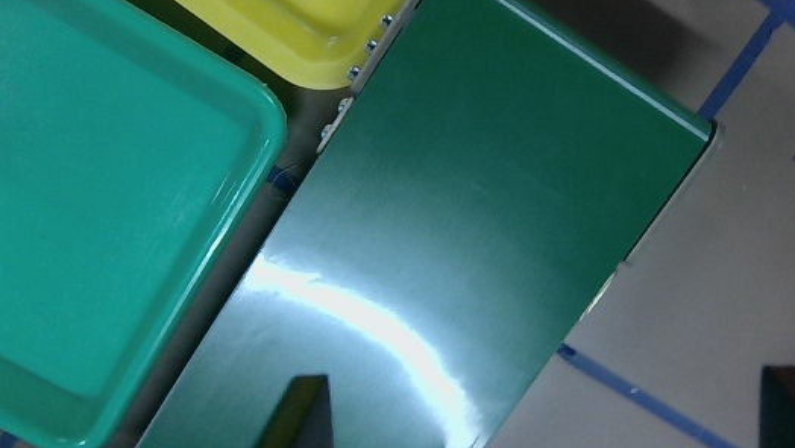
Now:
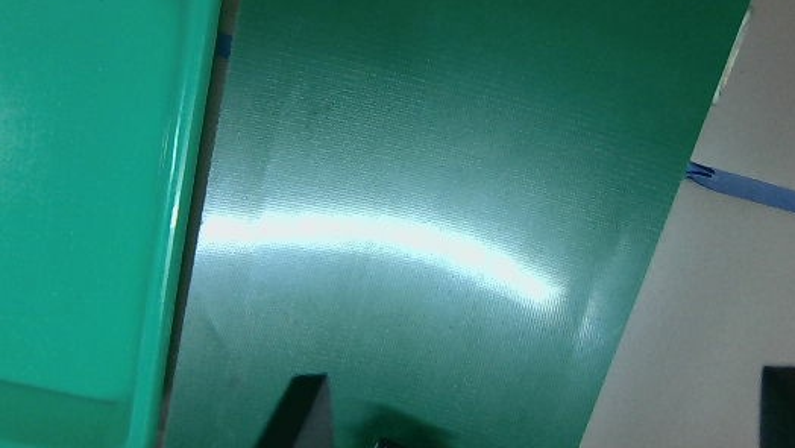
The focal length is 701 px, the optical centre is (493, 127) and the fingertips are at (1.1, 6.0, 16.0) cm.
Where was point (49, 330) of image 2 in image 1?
[56, 331]
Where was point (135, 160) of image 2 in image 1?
[175, 226]
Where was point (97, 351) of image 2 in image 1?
[88, 356]
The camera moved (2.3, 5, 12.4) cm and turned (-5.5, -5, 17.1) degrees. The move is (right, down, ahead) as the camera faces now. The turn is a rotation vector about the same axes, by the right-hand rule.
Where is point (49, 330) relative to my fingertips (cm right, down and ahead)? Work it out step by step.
Same point in image 1: (56, 331)
Lens distortion: small
Without the rotation = (56, 331) rotated by (5.5, 5, -17.1) degrees = (210, 355)
Parallax in x = 210 - 49 = 161 px
Pixels from centre = 210 - 493 = -283 px
Depth = (focal length * move right - pixels from centre * move ahead) / parallax = (701 * 2.3 - (-283) * 12.4) / 161 = (1612.3 - (-3509.2)) / 161 = 5121.5 / 161 = 31.8 cm
Right of the camera ~ -20.3 cm
Down from the camera ~ 9.2 cm
From the fingertips = (right, down, depth) - fingertips = (-20.3, 9.2, 31.8) - (1.1, 6.0, 16.0) = (-21.4, 3.2, 15.8) cm
Between the fingers? no
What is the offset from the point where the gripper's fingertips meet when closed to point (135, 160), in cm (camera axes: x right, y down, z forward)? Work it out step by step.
Same point in image 1: (175, 226)
Lens distortion: small
Without the rotation = (175, 226) rotated by (5.5, 5, -17.1) degrees = (280, 233)
Parallax in x = 280 - 135 = 145 px
Pixels from centre = 280 - 493 = -213 px
Depth = (focal length * move right - pixels from centre * move ahead) / parallax = (701 * 2.3 - (-213) * 12.4) / 145 = (1612.3 - (-2641.2)) / 145 = 4253.5 / 145 = 29.3 cm
Right of the camera = (x - centre x) * depth / focal length = (135 - 493) * 29.3 / 701 = -15.0 cm
Down from the camera = (y - centre y) * depth / focal length = (160 - 127) * 29.3 / 701 = 1.4 cm
From the fingertips = (right, down, depth) - fingertips = (-15.0, 1.4, 29.3) - (1.1, 6.0, 16.0) = (-16.1, -4.6, 13.3) cm
Between the fingers? no
